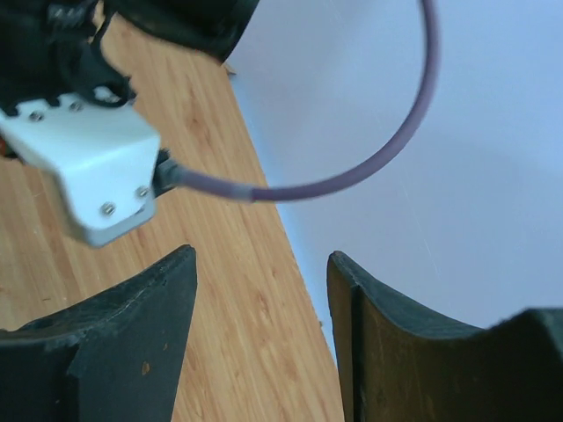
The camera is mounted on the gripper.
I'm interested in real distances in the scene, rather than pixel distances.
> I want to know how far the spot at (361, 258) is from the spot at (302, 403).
The distance from the spot at (361, 258) to the spot at (302, 403) is 268 millimeters.
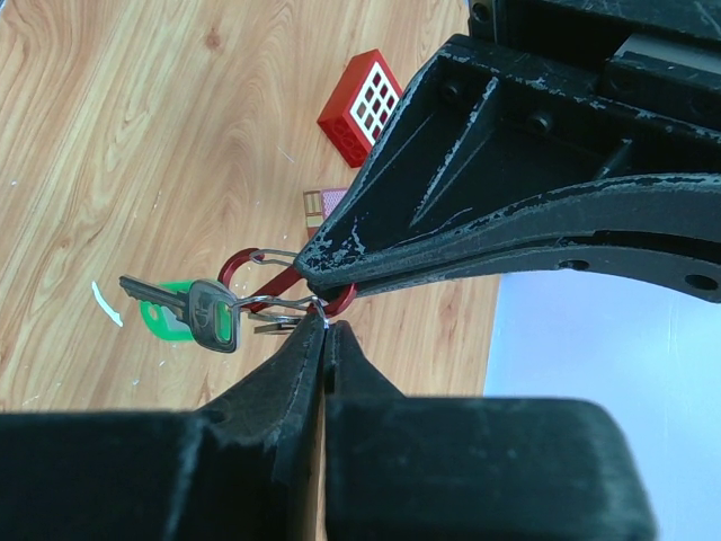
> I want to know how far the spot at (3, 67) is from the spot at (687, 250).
The distance from the spot at (3, 67) to the spot at (687, 250) is 321 millimeters.
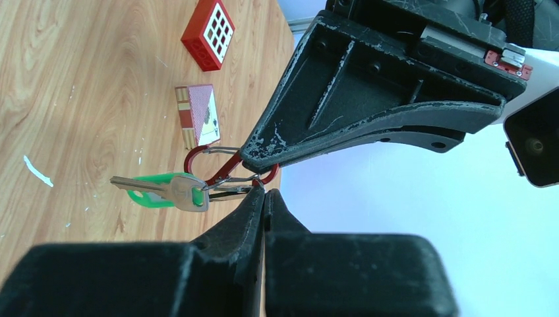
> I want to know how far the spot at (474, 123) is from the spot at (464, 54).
The distance from the spot at (474, 123) to the spot at (464, 54) is 34 millimeters.
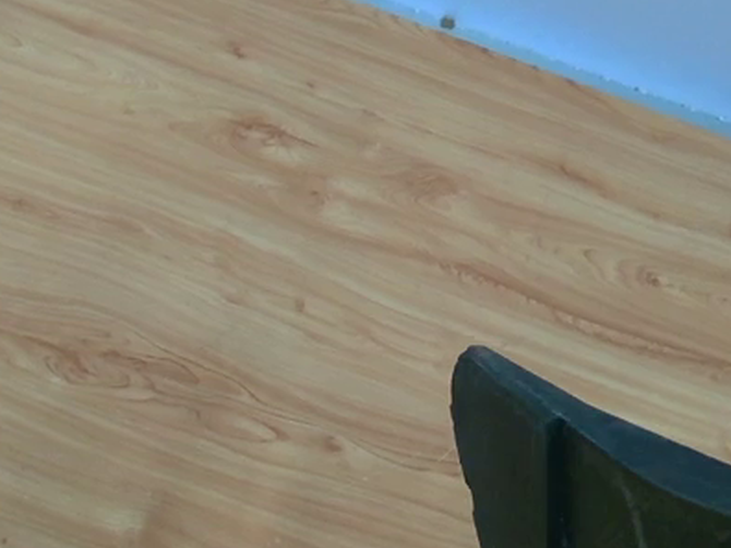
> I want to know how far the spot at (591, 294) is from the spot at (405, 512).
The distance from the spot at (591, 294) to the spot at (405, 512) is 198 millimeters.
